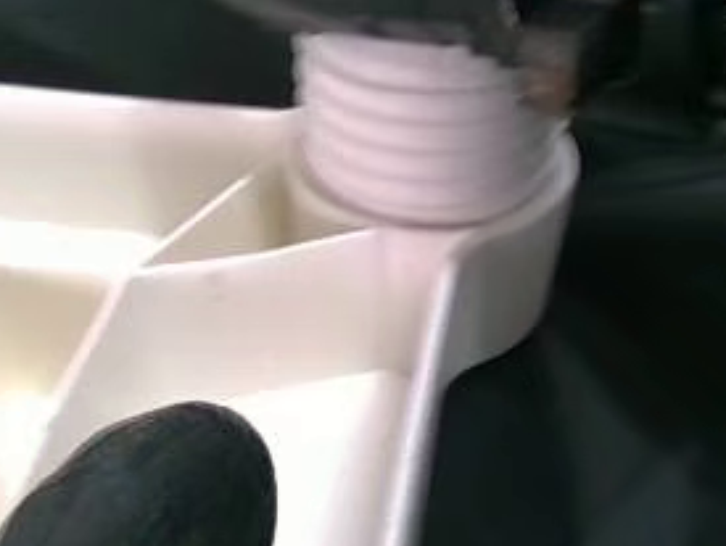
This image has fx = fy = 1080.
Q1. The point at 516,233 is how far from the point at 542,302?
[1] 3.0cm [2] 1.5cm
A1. [1] 3.0cm

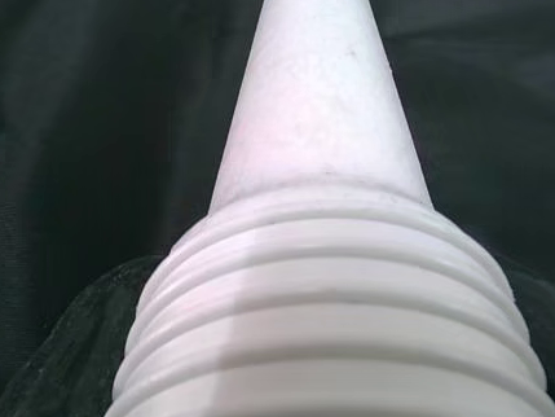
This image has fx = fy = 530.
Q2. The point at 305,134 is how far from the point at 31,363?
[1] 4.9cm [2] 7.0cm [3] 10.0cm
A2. [1] 4.9cm

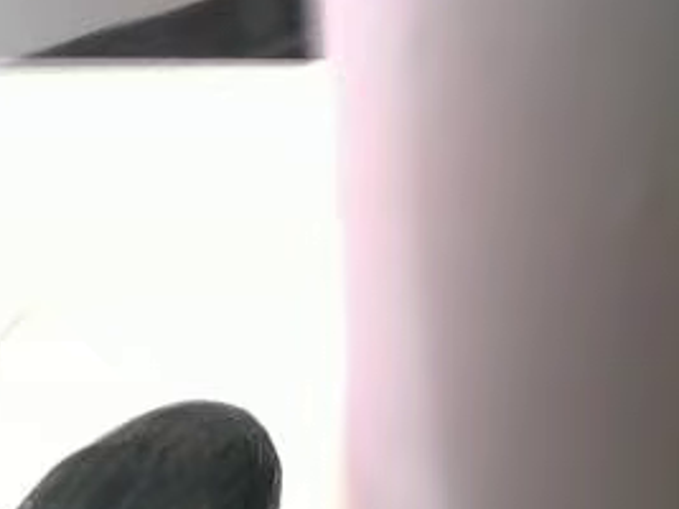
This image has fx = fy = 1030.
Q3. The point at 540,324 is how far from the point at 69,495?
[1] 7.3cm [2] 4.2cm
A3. [2] 4.2cm

